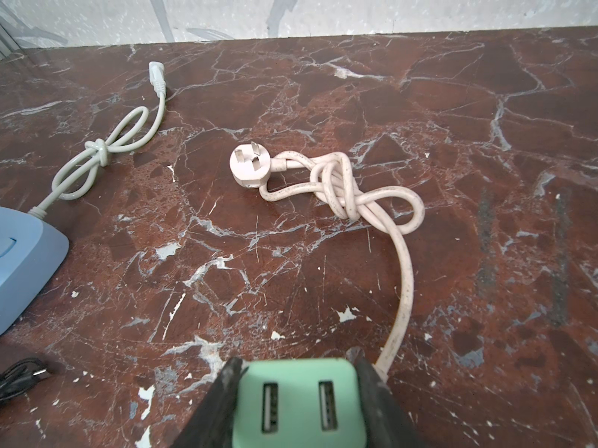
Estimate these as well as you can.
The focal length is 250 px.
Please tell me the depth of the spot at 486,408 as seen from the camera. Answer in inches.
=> 5.6
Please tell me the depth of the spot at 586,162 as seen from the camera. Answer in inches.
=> 8.7
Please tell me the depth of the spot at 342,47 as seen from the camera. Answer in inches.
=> 14.6
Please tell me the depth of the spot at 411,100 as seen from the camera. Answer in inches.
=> 11.4
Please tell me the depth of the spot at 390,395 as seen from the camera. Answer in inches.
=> 2.9
